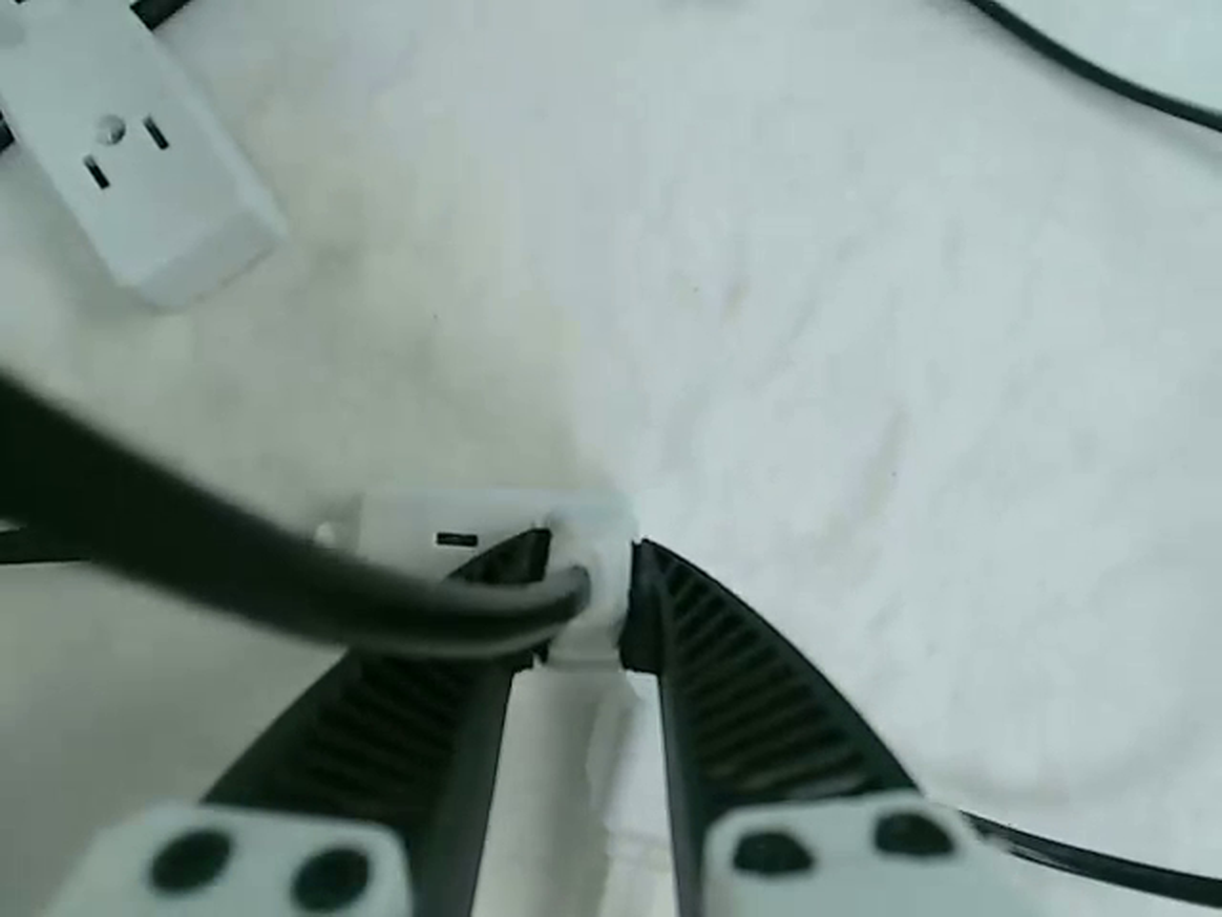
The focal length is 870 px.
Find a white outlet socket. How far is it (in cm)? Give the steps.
Position in the image: (134, 161)
Edge pixels: (53, 187), (191, 84)
Apparent span = sqrt((191 - 53)^2 + (187 - 84)^2) = 172 px
Real span ≈ 2.9 cm
Distance from the camera = focal length * real span / apparent span = 870 * 2.9 / 172 = 14.7 cm
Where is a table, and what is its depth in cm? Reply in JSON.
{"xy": [915, 287], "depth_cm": 17.3}
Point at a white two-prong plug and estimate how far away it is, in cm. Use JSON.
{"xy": [604, 597], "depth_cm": 12.5}
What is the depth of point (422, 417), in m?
0.164
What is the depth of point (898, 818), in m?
0.078
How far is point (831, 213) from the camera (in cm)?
17.4
